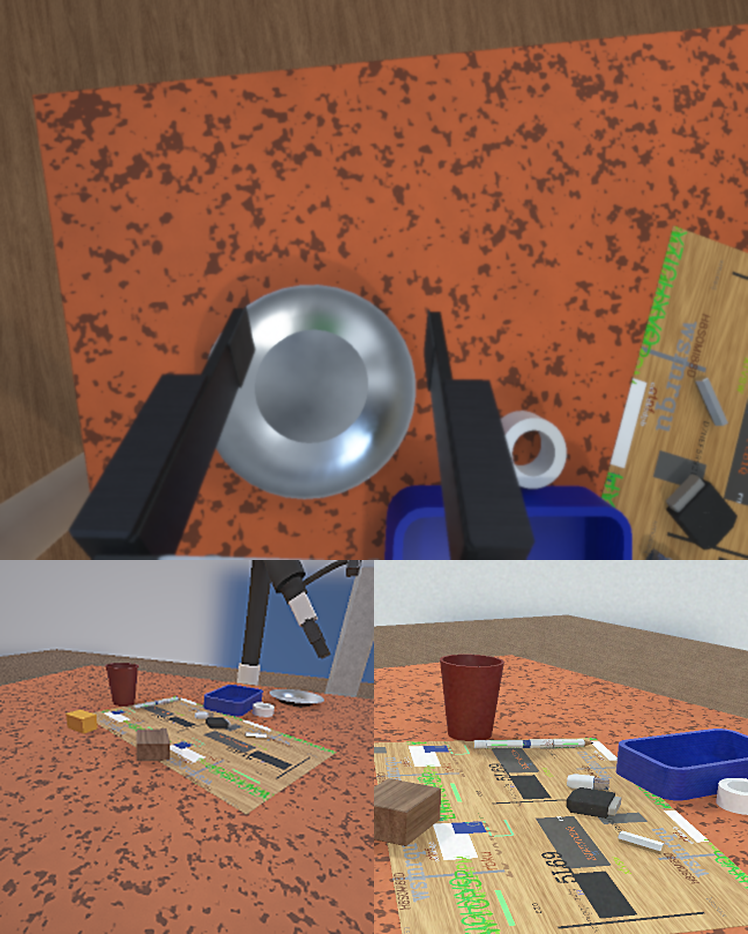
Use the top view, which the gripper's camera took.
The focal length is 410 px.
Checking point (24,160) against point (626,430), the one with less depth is point (626,430).
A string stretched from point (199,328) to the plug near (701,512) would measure 39cm.
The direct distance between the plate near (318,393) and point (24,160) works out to 98cm.
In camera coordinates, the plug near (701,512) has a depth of 31cm.
